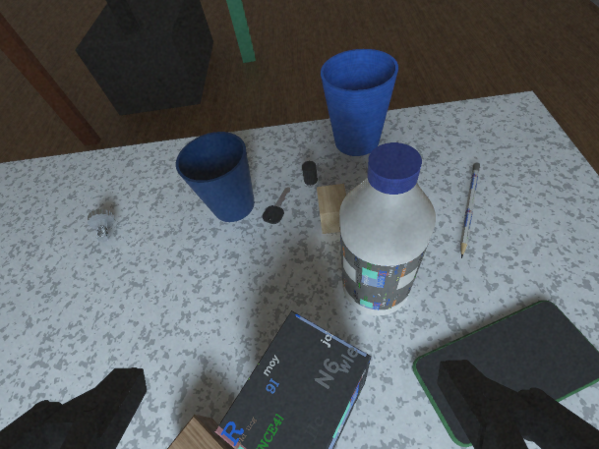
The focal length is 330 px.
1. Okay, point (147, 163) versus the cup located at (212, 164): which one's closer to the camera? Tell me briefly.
The cup located at (212, 164) is nearer.
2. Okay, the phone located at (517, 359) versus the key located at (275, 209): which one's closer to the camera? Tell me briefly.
The phone is nearer.
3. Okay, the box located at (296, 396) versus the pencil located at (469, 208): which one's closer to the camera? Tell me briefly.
The box is nearer.
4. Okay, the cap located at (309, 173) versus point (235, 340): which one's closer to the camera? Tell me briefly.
Point (235, 340) is nearer.
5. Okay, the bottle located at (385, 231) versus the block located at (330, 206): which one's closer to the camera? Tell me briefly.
The bottle is nearer.
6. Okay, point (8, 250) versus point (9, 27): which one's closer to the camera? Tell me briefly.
Point (8, 250) is nearer.
